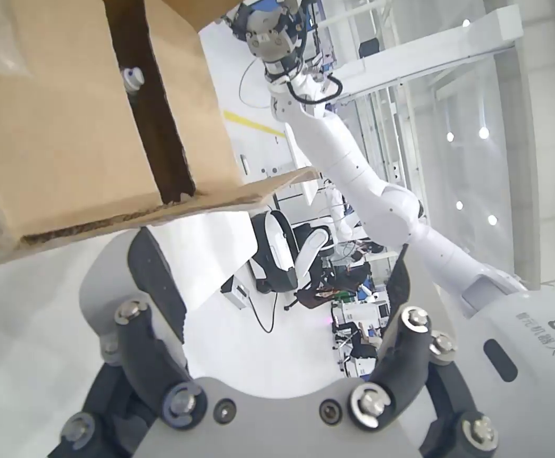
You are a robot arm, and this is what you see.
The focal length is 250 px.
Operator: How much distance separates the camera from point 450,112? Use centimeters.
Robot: 719.5 centimeters
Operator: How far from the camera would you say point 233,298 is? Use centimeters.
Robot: 175.3 centimeters
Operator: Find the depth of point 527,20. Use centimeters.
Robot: 497.3 centimeters
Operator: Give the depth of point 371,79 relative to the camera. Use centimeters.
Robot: 682.8 centimeters
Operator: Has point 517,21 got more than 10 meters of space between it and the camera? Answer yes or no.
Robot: no
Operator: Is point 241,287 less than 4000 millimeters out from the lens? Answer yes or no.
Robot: yes
